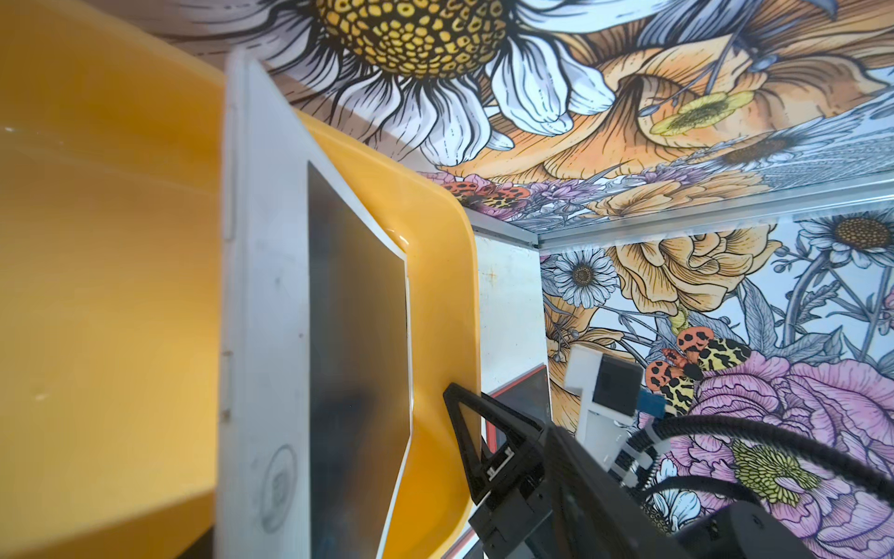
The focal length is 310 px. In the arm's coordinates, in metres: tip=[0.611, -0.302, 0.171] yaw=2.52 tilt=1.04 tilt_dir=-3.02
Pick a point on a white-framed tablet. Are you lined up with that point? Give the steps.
White-framed tablet: pixel (314, 427)
Where the gripper would land if lowered vertically: (242, 388)
Gap right in the picture ~ -0.028 m, ignoring height (the point only appears right of the landing spot because of the viewpoint)
Gap up in the picture ~ 0.008 m, ignoring height (the point only appears below the landing spot because of the viewpoint)
Picture right, in the arm's axes = (cos(yaw), sin(yaw)) = (cos(2.52), sin(2.52)) = (-0.813, 0.582)
Picture up, in the arm's axes = (-sin(yaw), cos(yaw)) = (-0.582, -0.813)
Move = gap right * picture right + gap up * picture up = -0.028 * (-0.813, 0.582) + 0.008 * (-0.582, -0.813) = (0.018, -0.023) m
Target = tip + move = (0.611, -0.302) + (0.018, -0.023) = (0.629, -0.325) m
Length of the move = sqrt(0.018**2 + (-0.023)**2) = 0.029 m
Lined up (within 0.02 m)? 0.029 >= 0.02, so no
